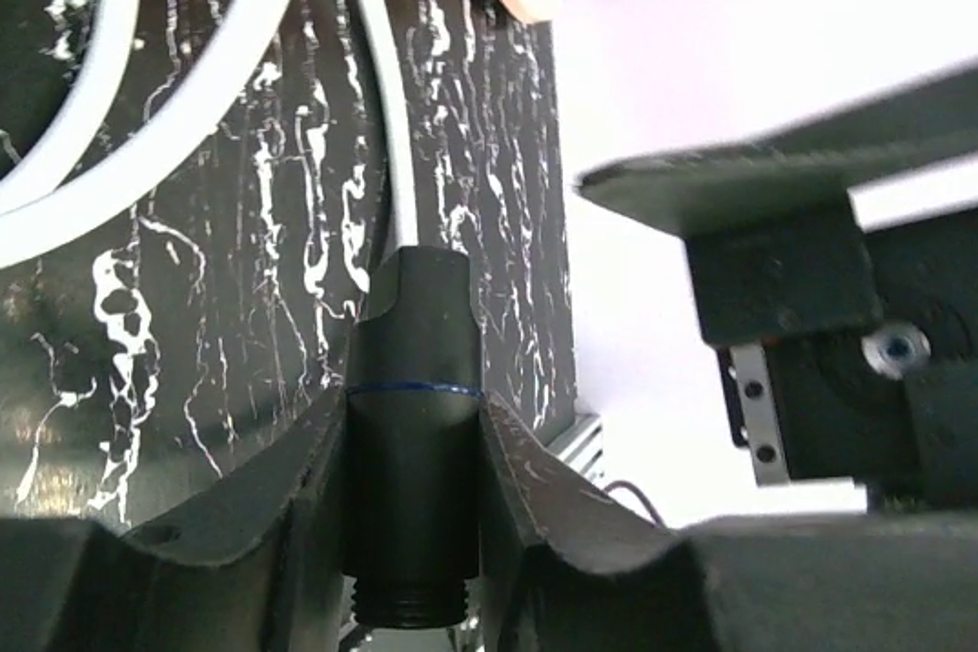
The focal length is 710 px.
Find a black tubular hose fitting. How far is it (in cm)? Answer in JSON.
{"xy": [414, 357], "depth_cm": 12.1}
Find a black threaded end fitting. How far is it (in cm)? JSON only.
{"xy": [399, 607], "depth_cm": 11.3}
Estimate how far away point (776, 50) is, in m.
0.699
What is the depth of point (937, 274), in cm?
19.9
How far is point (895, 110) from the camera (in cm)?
17.9
